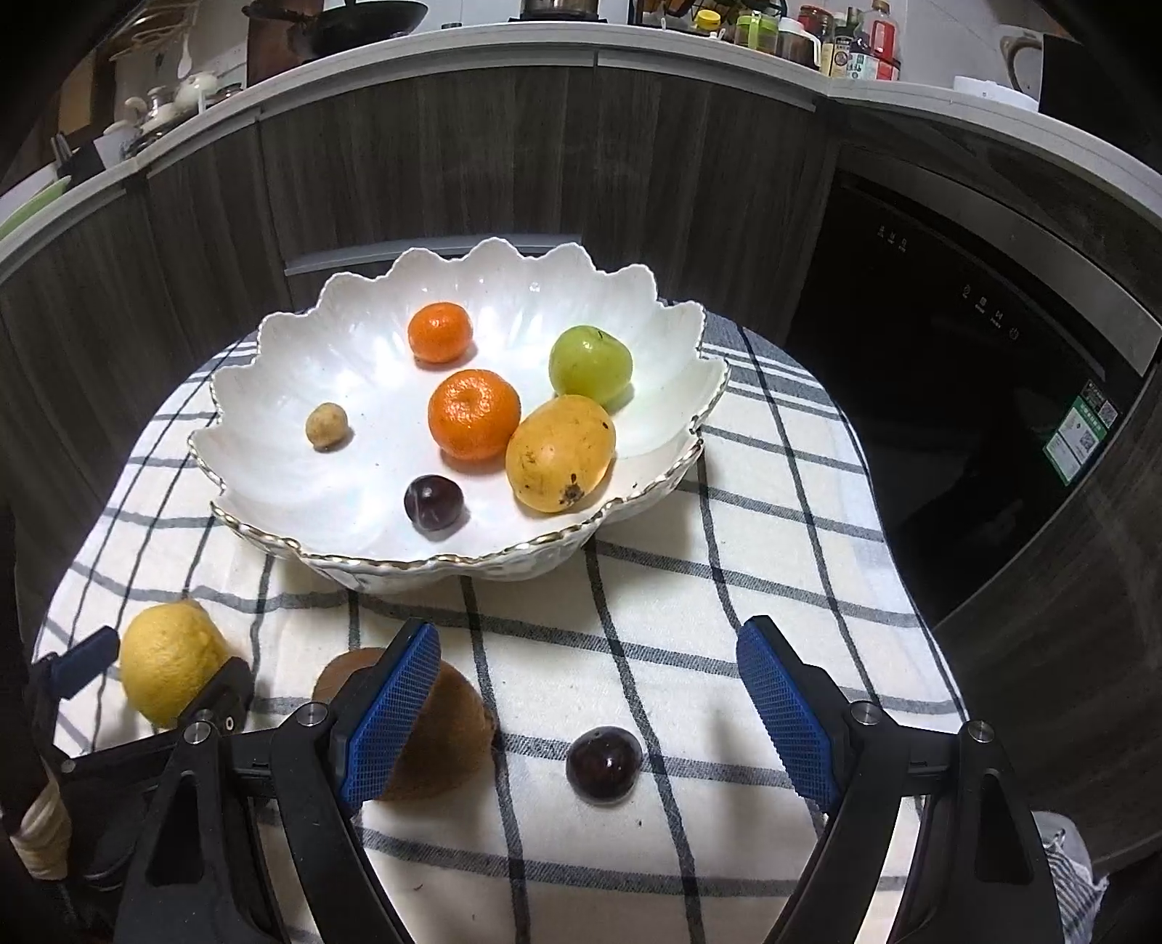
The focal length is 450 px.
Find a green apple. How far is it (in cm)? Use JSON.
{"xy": [590, 363], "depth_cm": 23.4}
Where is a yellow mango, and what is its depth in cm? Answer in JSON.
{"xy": [560, 452], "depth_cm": 19.2}
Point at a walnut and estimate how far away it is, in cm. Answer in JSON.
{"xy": [327, 425], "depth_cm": 22.3}
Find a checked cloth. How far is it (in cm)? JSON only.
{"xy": [763, 508], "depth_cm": 23.7}
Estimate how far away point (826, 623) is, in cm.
19.0
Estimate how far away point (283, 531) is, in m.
0.165
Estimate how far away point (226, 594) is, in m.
0.175
